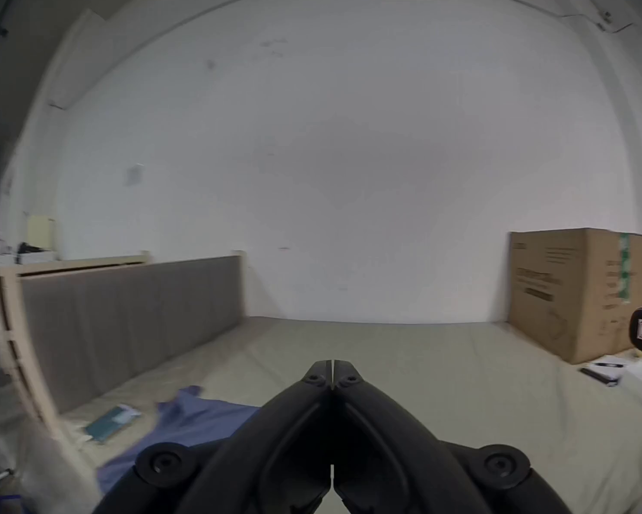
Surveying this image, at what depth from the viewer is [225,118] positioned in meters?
1.404

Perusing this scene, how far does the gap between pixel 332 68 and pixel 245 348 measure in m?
1.618

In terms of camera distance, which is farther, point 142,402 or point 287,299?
point 287,299

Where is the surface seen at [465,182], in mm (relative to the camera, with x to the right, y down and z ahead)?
(769, -406, 1129)

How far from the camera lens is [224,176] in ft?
4.649

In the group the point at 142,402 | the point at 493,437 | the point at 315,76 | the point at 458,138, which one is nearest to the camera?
the point at 493,437

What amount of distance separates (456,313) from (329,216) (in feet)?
2.855

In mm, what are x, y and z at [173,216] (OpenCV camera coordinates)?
(-1039, -282, 1518)

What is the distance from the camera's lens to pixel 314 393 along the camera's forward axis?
3.20 inches

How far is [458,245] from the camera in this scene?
3.793 feet

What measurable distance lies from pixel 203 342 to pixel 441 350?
99.2 cm

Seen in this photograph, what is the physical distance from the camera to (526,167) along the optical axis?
103.1cm

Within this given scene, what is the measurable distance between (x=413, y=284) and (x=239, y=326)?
0.936 meters

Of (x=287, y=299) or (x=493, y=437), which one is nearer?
(x=493, y=437)

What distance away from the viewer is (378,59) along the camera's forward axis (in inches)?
46.30

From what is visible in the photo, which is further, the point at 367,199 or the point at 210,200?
the point at 210,200

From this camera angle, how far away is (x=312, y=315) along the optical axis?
4.384 feet

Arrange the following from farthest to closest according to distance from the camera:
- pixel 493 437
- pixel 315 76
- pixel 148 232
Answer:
pixel 148 232, pixel 315 76, pixel 493 437

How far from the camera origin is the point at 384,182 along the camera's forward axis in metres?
1.224

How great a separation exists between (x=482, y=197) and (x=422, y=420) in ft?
3.792

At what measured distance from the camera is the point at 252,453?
50mm

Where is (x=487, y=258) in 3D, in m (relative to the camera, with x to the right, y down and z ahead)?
(0.893, 0.008, 1.121)

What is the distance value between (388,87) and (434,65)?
1.207ft
